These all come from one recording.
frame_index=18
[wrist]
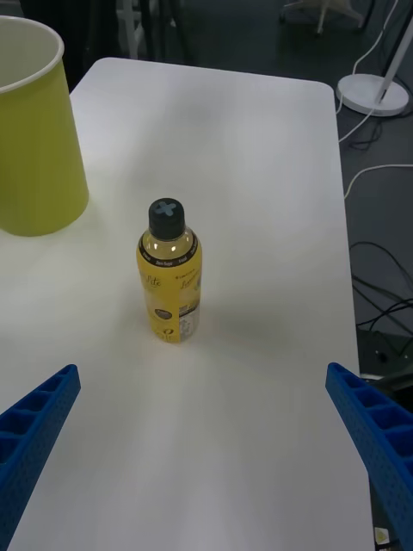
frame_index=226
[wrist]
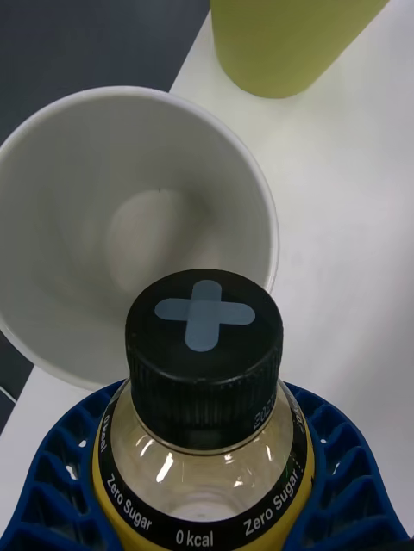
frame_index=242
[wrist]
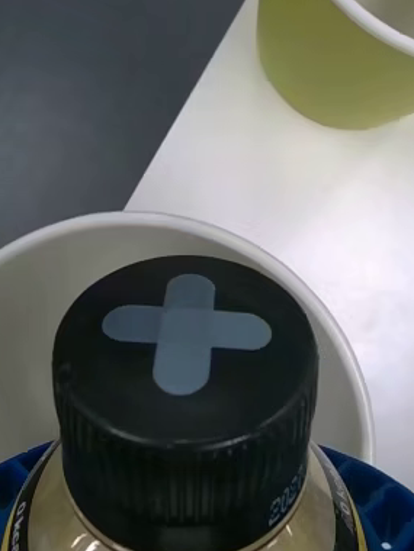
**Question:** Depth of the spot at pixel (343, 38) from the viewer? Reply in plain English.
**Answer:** The estimated depth of the spot at pixel (343, 38) from the camera is 0.26m.

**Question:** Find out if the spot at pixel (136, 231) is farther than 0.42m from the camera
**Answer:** No.

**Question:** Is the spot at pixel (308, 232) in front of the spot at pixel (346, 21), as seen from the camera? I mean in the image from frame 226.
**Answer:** No.

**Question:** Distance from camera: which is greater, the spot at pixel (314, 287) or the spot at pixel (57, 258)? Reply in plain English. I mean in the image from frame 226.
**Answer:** From the camera's viewpoint, the farther of the spot at pixel (314, 287) and the spot at pixel (57, 258) is the spot at pixel (314, 287).

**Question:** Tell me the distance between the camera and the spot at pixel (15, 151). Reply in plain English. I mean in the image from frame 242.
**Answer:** Relative to the camera, the spot at pixel (15, 151) sits at a depth of 0.47m.

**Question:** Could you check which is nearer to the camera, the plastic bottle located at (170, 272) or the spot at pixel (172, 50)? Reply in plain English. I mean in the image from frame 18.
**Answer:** Comparing the plastic bottle located at (170, 272) with the spot at pixel (172, 50), the nearer to the camera is the plastic bottle located at (170, 272).

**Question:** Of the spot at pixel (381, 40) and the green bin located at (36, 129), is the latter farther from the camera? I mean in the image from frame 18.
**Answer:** No.

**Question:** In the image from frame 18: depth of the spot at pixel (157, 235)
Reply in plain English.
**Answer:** In camera coordinates, the spot at pixel (157, 235) has a depth of 0.29m.

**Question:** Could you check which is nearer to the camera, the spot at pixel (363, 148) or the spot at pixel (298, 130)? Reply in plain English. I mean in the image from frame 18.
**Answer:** Measured from the camera, the closer of the spot at pixel (363, 148) and the spot at pixel (298, 130) is the spot at pixel (298, 130).

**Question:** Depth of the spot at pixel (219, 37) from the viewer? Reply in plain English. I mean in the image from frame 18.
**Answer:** Judging by eye, the spot at pixel (219, 37) is 2.84m from the camera.

